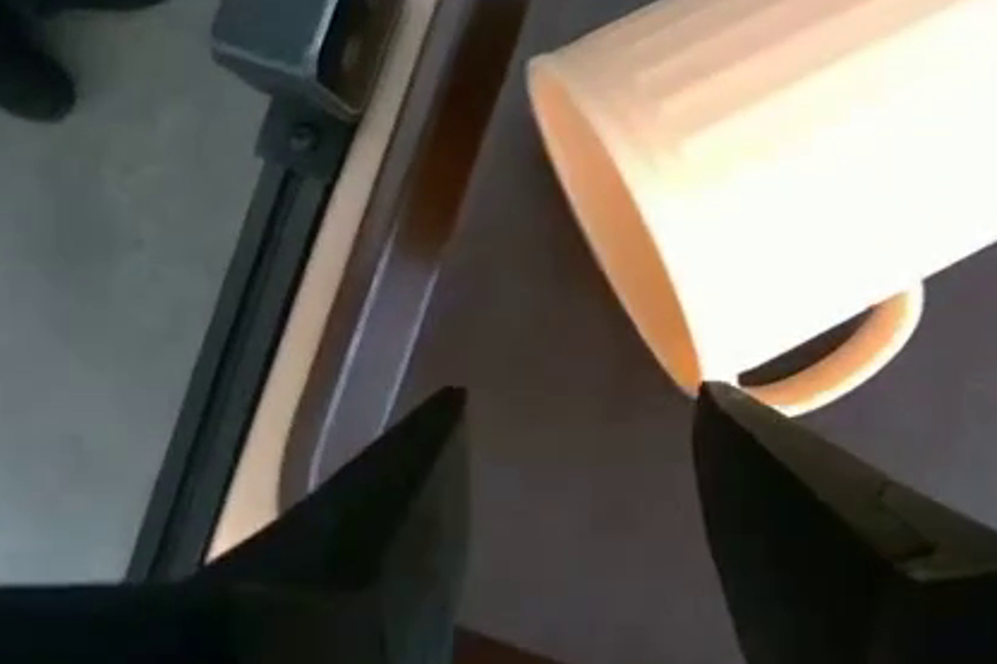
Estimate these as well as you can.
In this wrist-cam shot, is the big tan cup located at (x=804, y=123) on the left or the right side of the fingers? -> right
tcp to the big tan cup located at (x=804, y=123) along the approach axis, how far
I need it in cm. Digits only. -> 5.1
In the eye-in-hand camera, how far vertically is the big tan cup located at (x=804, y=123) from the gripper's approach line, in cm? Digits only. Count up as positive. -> 3.3
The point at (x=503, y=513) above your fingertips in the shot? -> no
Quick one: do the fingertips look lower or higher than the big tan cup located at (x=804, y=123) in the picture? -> lower
